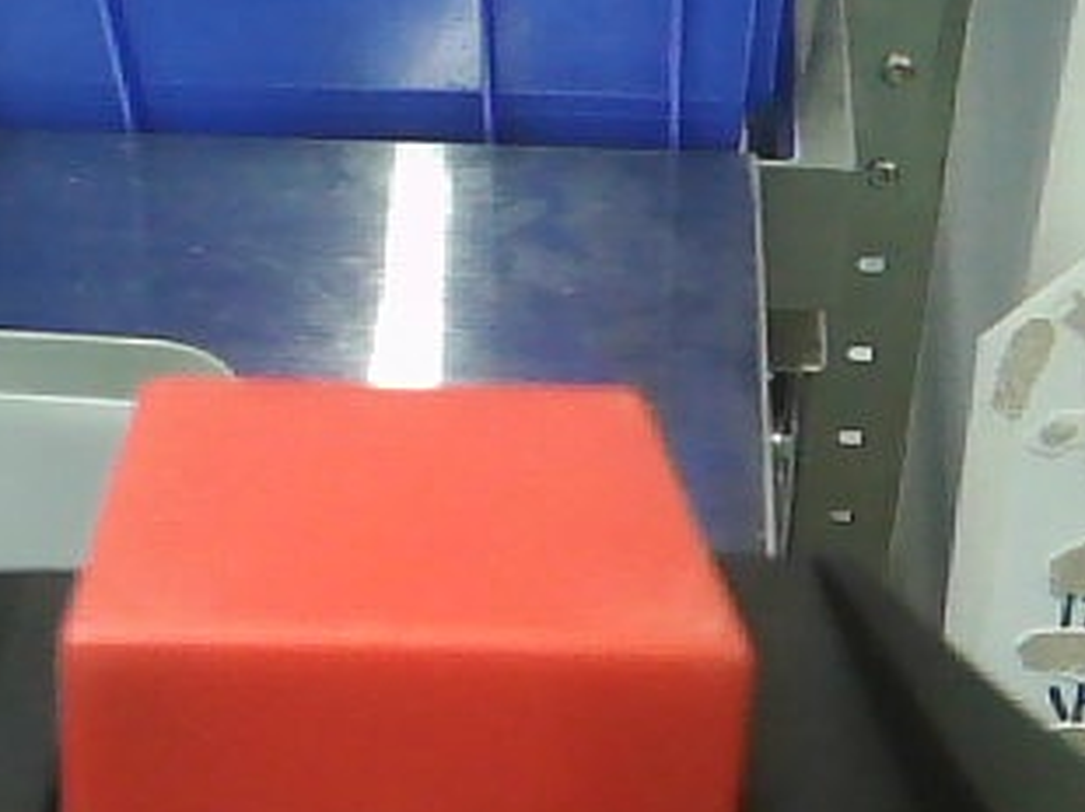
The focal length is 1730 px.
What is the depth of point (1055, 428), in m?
0.870
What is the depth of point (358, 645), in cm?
8.1
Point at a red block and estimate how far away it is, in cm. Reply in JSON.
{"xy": [404, 656], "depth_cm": 8.1}
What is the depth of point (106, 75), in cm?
63.3
